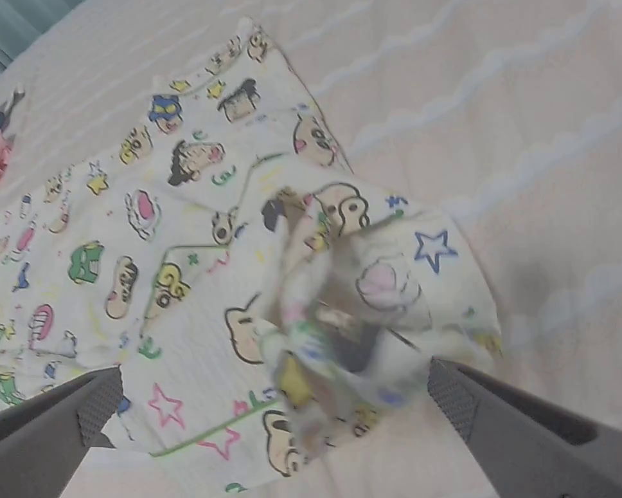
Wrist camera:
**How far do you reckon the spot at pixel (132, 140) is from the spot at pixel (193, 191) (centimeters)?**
about 13.1 cm

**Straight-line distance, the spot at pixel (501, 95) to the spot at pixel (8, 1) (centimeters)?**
about 182.4 cm

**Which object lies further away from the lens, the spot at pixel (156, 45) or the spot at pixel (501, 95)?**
the spot at pixel (156, 45)

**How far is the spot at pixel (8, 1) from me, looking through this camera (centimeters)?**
about 82.8 cm

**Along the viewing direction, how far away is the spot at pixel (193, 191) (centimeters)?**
about 26.5 cm

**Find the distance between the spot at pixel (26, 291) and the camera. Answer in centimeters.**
about 28.1 cm

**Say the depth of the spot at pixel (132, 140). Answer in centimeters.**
about 31.9 cm

